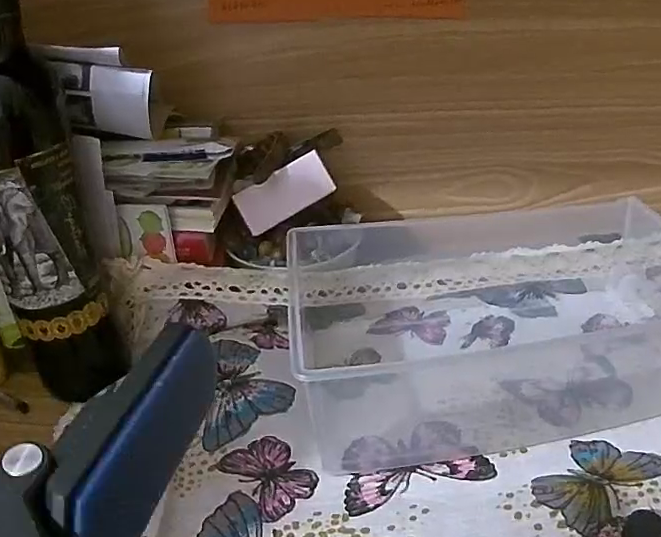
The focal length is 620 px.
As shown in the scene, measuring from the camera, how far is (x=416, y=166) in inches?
20.25

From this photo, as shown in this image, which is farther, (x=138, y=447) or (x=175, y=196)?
(x=175, y=196)

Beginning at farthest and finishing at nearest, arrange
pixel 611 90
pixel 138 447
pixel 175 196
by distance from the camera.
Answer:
1. pixel 611 90
2. pixel 175 196
3. pixel 138 447

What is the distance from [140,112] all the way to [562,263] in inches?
13.38

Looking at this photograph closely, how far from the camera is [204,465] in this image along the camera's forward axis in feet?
1.058

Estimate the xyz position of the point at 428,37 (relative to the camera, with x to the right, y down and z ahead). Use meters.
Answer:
(0.075, -0.184, 0.463)

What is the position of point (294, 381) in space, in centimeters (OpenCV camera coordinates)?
(-2.4, 7.1, 38.3)

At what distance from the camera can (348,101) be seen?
487 mm

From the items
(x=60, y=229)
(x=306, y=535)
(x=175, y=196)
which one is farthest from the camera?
(x=175, y=196)

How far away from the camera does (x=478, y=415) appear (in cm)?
29.6

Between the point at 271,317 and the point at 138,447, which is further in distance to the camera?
the point at 271,317

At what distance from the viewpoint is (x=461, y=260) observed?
0.454 m

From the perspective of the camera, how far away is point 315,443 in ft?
1.083

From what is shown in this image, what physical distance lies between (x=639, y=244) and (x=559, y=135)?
5.61 inches

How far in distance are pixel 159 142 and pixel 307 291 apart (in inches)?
5.69

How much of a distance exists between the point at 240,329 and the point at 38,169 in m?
0.174

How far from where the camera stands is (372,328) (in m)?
0.430

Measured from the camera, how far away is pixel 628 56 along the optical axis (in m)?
0.471

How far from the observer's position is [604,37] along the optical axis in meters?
0.462

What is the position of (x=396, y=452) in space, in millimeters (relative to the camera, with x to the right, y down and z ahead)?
(30, 94, 304)

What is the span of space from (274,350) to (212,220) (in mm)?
96

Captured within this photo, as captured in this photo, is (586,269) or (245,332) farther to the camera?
(586,269)

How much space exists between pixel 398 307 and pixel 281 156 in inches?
5.43
